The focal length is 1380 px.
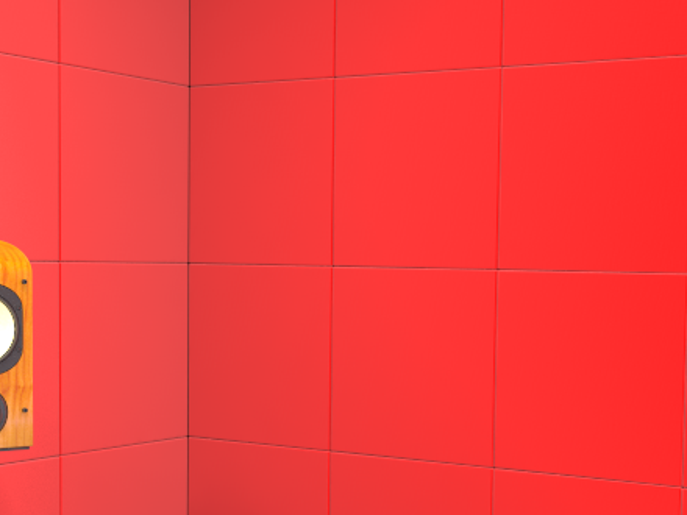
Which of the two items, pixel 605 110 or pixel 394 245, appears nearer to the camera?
pixel 605 110

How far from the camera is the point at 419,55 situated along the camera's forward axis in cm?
358

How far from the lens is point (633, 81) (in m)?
3.25

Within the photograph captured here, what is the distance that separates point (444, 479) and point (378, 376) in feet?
1.07

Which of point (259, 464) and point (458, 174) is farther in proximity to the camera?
point (259, 464)

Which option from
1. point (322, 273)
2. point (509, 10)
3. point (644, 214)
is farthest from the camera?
point (322, 273)

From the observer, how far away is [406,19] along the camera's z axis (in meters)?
3.61

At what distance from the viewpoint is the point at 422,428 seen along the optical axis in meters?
3.57

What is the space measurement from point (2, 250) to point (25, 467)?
93 centimetres

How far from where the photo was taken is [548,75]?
3376 millimetres

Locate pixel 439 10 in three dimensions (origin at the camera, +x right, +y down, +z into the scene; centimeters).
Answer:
(24, -62, 355)

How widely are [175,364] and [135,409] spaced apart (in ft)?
0.66

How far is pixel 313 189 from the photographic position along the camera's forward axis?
3.77 metres

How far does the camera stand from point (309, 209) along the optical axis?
3772 mm

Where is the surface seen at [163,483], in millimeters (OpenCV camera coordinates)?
(-510, 639, 3920)

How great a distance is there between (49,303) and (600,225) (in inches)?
55.1

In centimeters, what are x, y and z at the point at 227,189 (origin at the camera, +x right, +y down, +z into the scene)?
(-32, -19, 393)

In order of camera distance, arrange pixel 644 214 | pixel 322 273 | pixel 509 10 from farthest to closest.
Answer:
pixel 322 273 > pixel 509 10 > pixel 644 214

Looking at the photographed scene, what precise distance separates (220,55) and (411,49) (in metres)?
0.62

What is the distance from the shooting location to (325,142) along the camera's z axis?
3.75 metres

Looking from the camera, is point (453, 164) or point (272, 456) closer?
point (453, 164)

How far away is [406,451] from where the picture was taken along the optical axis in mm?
3592

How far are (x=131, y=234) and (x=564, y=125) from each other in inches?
48.3
